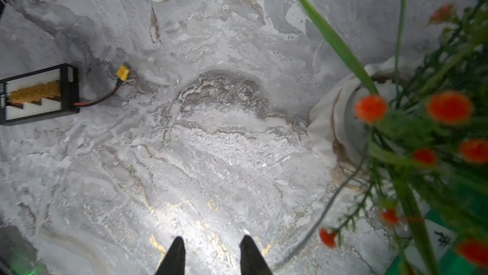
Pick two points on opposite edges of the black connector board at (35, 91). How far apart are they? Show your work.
Real size ≈ 7.0 cm
Edges: (32, 72), (41, 119)
Apparent size = sqrt((41 - 32)^2 + (119 - 72)^2) = 48 px
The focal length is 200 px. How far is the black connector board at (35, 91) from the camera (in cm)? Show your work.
Depth = focal length * real size / apparent size = 200 * 7.0 / 48 = 29.2 cm
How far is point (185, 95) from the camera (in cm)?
26.1
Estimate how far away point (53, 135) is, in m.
0.302
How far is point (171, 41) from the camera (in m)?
0.271
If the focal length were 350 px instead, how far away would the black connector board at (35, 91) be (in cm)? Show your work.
Depth = focal length * real size / apparent size = 350 * 7.0 / 48 = 51.0 cm
